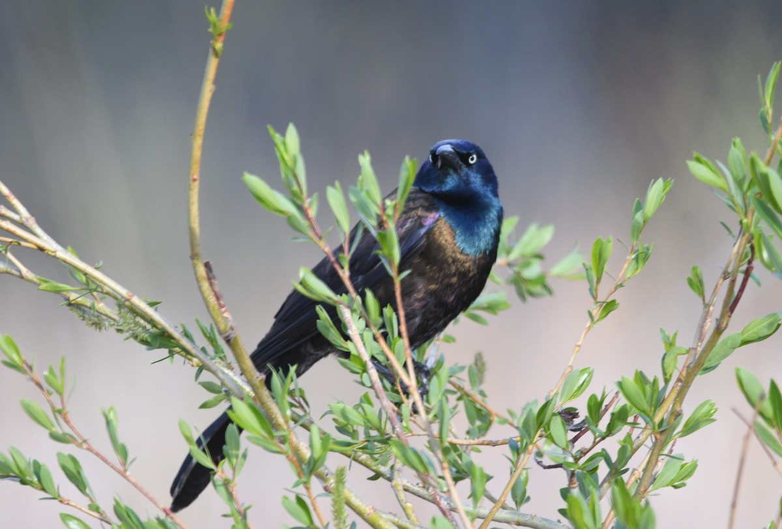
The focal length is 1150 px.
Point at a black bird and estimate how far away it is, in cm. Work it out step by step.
Position in the image: (427, 290)
Endpoints: (173, 481), (496, 177)
Size in pixels = √((496 - 173)² + (481 - 177)²) = 444 px
True size ≈ 25.0 cm
Depth = focal length × true size / size in pixels = 1150 × 25.0 / 444 = 64.8 cm
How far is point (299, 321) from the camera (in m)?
0.643
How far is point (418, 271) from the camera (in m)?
0.642
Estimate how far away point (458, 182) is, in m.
0.677
